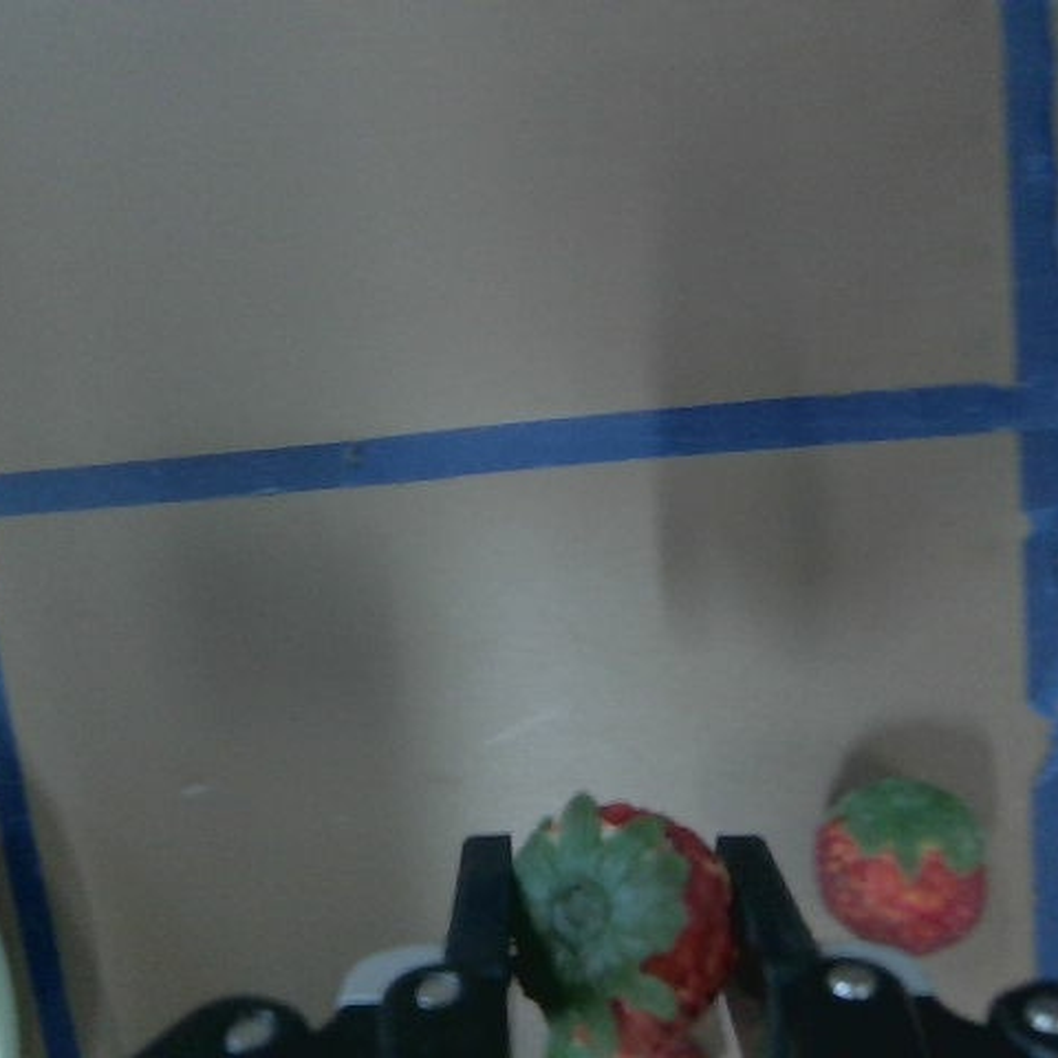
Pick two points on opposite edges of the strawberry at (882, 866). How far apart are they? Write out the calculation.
Physical size ≈ 2.9 cm
Endpoints: (816, 866), (981, 866)
Apparent size = 981 − 816 = 165 px
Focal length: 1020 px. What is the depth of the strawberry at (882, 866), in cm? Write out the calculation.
Distance from the camera = focal length × physical size ÷ apparent size = 1020 × 2.9 ÷ 165 = 17.9 cm
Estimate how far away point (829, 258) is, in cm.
19.4
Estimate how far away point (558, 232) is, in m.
0.202
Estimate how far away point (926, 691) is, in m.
0.205
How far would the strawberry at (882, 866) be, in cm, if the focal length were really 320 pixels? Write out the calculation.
Distance from the camera = focal length × physical size ÷ apparent size = 320 × 2.9 ÷ 165 = 5.6 cm
